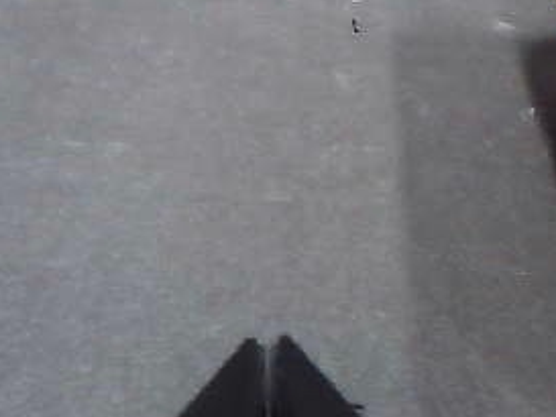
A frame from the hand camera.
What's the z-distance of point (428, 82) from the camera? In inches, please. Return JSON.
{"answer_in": 17}
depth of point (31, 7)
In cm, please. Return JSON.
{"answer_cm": 47}
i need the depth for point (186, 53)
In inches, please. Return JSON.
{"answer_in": 17}
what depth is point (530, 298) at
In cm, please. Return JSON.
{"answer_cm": 31}
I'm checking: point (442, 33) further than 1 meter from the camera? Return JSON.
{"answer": false}
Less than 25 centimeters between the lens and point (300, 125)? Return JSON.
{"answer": false}
